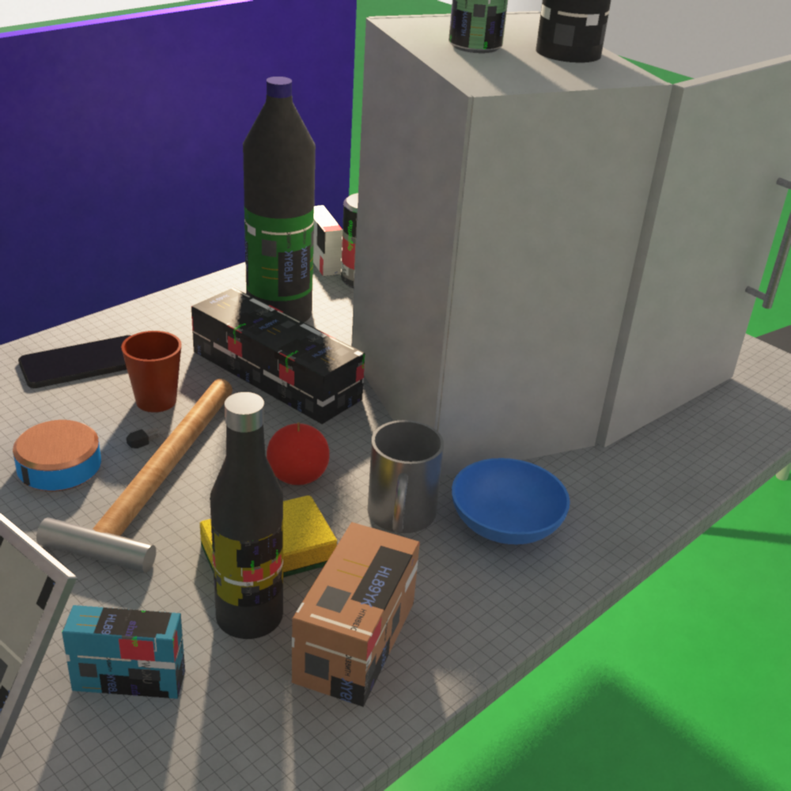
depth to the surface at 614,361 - 1101 mm
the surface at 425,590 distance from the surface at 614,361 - 336 mm
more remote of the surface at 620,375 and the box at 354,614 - The surface at 620,375
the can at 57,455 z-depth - 1032 mm
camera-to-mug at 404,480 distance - 966 mm
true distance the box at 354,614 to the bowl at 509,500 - 298 mm
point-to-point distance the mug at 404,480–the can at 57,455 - 358 mm
